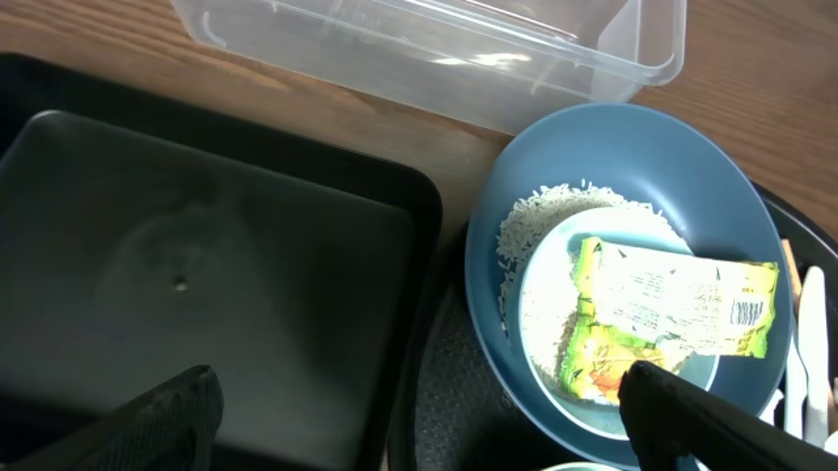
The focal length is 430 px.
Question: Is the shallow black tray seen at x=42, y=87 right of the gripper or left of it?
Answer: Relative to the end effector, the shallow black tray seen at x=42, y=87 falls on the left.

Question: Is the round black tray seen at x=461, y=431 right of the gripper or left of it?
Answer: Relative to the end effector, the round black tray seen at x=461, y=431 falls on the right.

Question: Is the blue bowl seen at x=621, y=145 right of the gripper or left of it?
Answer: Relative to the end effector, the blue bowl seen at x=621, y=145 falls on the right.

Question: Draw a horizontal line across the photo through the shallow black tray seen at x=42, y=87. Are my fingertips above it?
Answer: No.

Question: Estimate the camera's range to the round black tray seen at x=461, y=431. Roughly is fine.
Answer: The distance between the lens and the round black tray seen at x=461, y=431 is 0.24 m.

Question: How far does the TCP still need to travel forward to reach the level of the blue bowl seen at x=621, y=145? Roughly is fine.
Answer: The axial distance from the jaws to the blue bowl seen at x=621, y=145 is 0.20 m.

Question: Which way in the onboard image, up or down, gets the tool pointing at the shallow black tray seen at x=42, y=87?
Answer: In my own camera frame, to point at the shallow black tray seen at x=42, y=87 I have to go up.

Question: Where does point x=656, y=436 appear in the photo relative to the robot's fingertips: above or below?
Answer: Point x=656, y=436 appears below the robot's fingertips in the photo.

